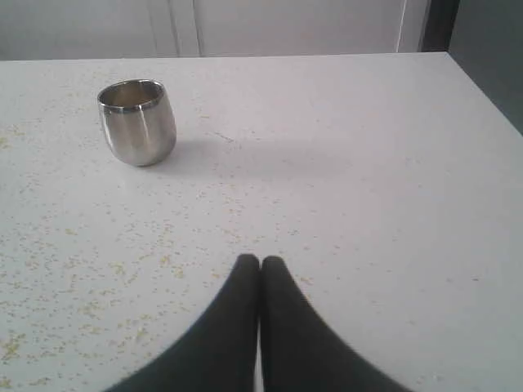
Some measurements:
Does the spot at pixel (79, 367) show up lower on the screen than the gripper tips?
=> yes
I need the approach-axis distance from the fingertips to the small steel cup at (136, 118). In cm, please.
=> 29.5 cm
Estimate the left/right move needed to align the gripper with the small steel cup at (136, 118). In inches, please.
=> left 4.7 in
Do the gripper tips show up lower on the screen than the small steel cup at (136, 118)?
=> yes
